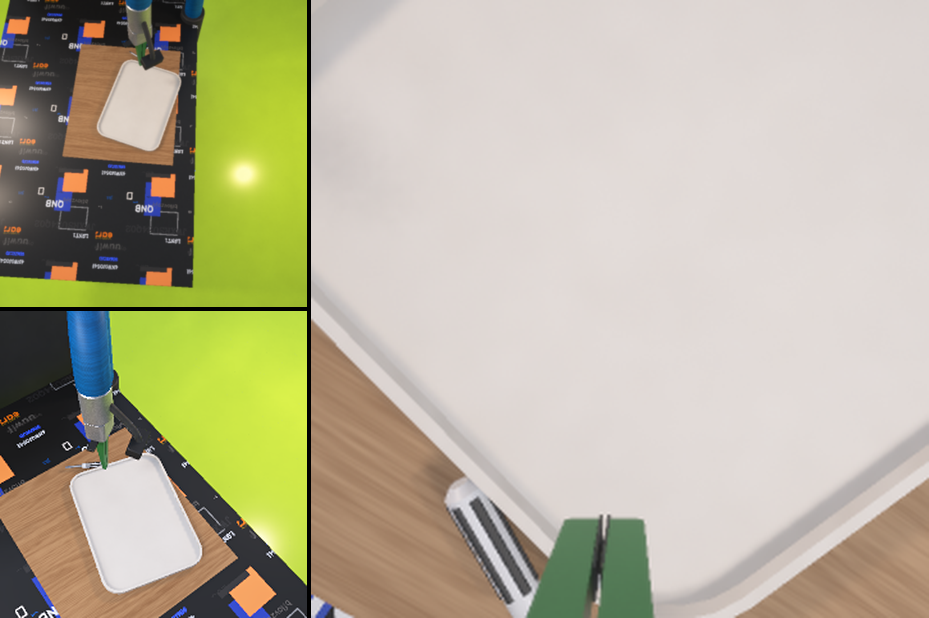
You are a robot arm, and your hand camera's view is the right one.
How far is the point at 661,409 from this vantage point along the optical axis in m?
0.21

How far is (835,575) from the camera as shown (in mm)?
228

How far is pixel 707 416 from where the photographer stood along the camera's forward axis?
0.694 feet

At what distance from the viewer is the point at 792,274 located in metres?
0.20

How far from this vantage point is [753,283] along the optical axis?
0.659 feet

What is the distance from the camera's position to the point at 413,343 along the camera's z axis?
208mm

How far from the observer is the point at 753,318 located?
0.20 m

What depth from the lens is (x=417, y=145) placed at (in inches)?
7.63

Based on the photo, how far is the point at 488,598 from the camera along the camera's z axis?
232 millimetres
